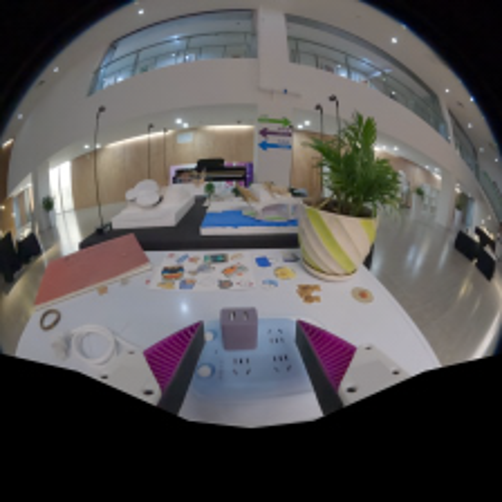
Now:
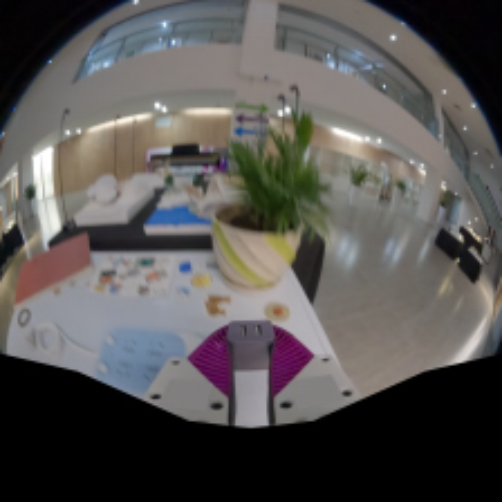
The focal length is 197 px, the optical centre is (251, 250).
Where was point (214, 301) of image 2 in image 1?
[305, 289]
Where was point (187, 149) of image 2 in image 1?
[212, 163]
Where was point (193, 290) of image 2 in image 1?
[280, 281]
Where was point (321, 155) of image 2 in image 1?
hidden
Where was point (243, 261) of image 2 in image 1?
[339, 244]
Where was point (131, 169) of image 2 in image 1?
hidden
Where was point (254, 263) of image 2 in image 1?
[349, 246]
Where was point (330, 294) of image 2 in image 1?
hidden
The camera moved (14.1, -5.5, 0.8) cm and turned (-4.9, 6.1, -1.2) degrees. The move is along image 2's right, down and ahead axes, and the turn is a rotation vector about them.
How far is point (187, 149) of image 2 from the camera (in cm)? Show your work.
Match in image 1: (212, 163)
Lens distortion: too large to triangulate
Estimated depth ≈ 324.4 cm
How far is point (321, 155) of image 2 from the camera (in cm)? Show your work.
Match in image 1: hidden, so can't triangulate
Estimated depth ≈ 495.4 cm
